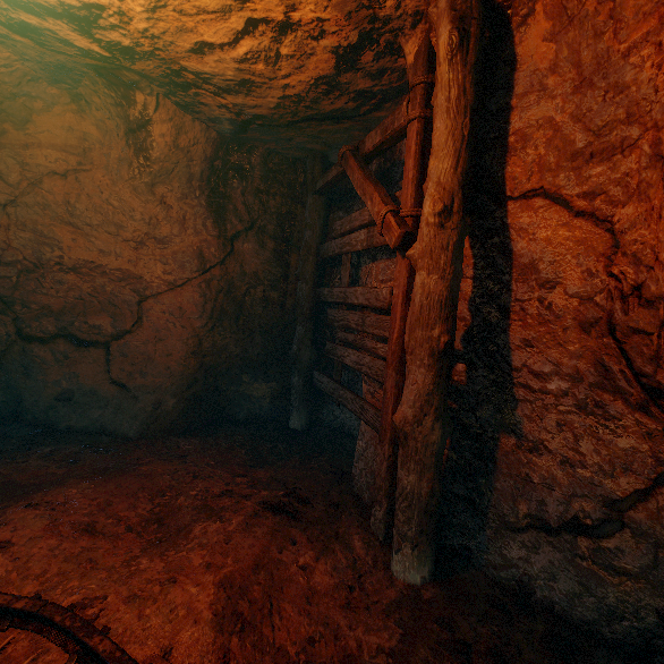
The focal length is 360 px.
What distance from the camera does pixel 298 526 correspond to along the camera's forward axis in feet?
11.1

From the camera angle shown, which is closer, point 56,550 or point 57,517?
point 56,550

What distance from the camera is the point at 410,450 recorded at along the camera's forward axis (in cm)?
291

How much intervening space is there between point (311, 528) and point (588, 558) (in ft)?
7.03

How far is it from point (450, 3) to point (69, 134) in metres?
4.81

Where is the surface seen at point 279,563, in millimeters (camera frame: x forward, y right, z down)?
(2860, -415, 1803)

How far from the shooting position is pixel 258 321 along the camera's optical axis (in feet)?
20.4

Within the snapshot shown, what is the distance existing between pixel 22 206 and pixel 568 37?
6.09 metres

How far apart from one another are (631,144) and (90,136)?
5835 mm

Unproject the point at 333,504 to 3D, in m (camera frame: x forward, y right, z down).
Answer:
(3.81, 0.01, 1.79)

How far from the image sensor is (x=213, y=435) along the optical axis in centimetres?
533

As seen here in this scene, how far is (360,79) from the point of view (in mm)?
3814

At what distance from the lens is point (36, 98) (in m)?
4.27

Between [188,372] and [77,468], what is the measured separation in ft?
5.87

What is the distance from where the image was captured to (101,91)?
14.2ft

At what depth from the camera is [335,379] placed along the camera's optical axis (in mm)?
5261

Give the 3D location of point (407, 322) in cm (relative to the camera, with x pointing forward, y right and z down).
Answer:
(294, 60, -8)

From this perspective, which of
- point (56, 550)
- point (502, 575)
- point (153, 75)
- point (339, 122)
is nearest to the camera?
point (56, 550)

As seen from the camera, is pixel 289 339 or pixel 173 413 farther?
pixel 289 339

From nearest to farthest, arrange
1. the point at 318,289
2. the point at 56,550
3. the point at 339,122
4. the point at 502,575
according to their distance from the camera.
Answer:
the point at 56,550
the point at 502,575
the point at 339,122
the point at 318,289

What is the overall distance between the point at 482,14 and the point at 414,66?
0.66 meters

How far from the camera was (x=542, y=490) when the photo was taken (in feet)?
9.41

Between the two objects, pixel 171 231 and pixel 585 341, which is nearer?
pixel 585 341
